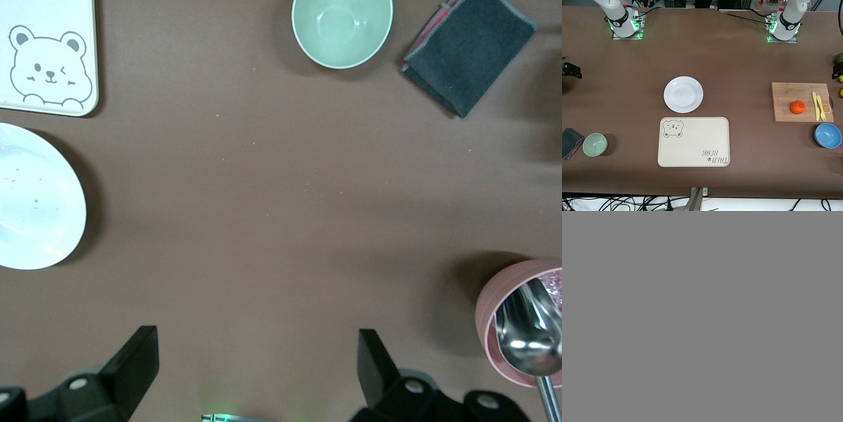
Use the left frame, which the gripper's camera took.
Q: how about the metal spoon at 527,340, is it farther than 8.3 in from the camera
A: Yes.
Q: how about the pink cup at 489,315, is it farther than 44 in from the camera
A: No.
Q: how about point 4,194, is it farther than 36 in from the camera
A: No.
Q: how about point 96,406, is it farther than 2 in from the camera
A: Yes.
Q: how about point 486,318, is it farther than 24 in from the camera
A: No.
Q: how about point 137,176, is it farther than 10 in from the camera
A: Yes.
